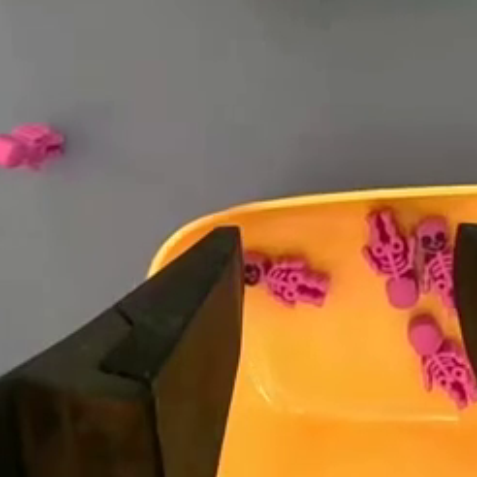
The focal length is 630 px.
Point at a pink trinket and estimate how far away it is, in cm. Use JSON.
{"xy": [448, 373], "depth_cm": 21.7}
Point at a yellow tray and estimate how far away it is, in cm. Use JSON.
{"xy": [349, 441], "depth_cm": 22.8}
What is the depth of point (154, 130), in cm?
24.2
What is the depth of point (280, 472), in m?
0.218
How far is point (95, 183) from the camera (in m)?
0.251
